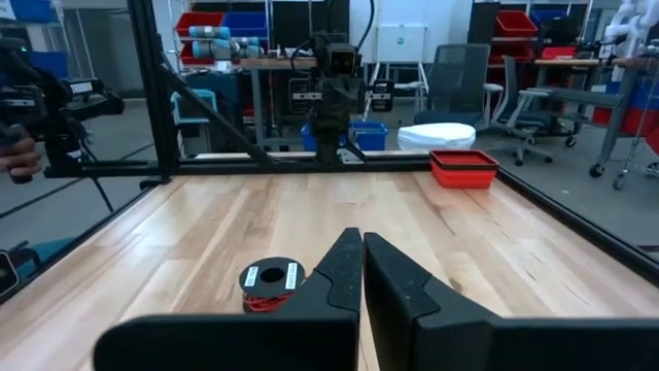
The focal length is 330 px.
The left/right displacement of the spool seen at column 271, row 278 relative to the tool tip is 7.4 centimeters to the left.
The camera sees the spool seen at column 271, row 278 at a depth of 34.7 centimeters.
